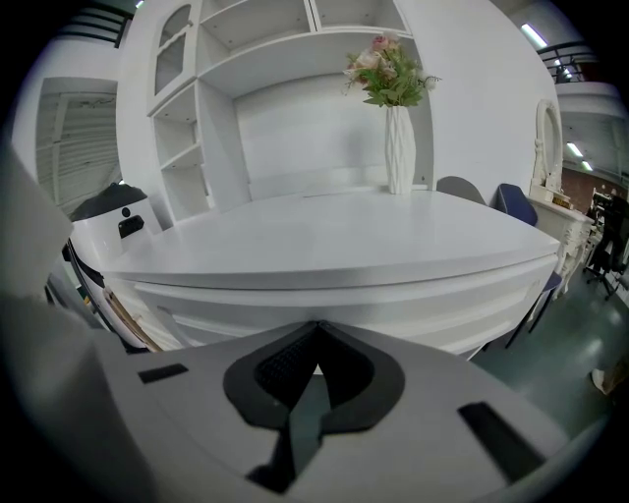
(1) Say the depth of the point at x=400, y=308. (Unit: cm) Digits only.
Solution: 10.2
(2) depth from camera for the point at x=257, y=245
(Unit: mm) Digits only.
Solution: 139
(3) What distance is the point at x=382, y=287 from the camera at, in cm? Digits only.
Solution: 10.3
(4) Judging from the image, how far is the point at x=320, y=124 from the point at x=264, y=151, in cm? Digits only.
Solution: 26.8
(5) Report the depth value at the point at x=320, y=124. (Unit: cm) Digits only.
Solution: 50.2
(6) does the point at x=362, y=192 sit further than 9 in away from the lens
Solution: yes
